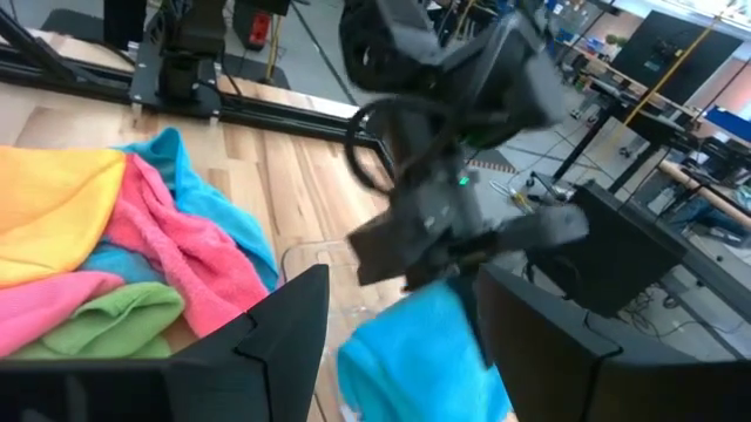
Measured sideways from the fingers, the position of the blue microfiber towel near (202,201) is 20.8 cm left.
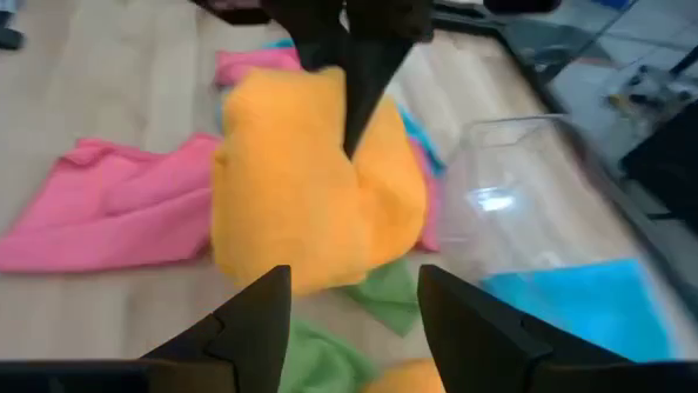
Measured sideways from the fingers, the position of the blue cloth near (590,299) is 23.4 cm right.
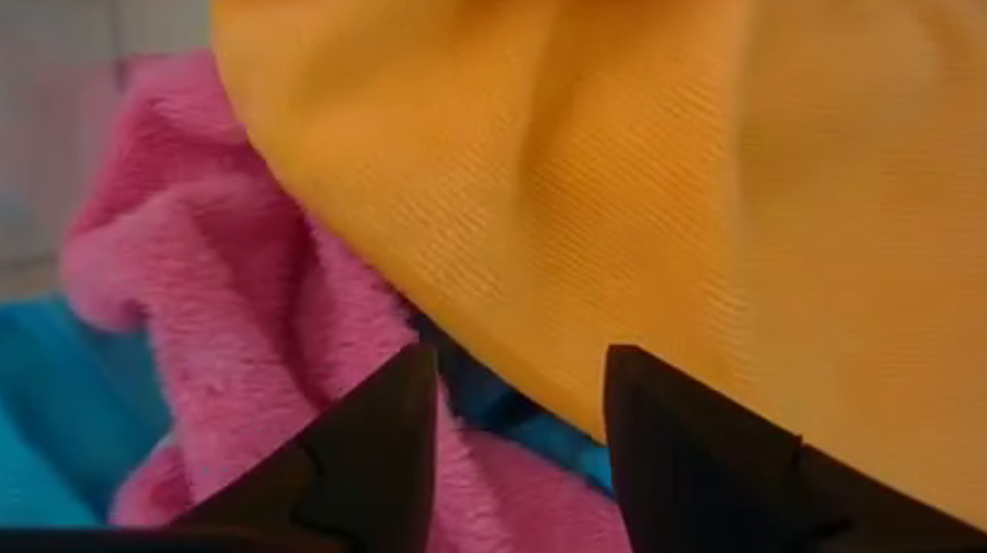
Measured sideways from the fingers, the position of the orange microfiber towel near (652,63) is 3.0 cm right.
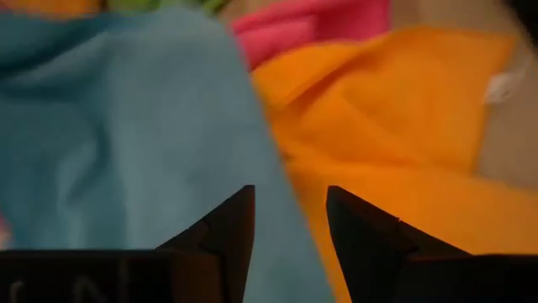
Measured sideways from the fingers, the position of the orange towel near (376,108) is 6.4 cm right.
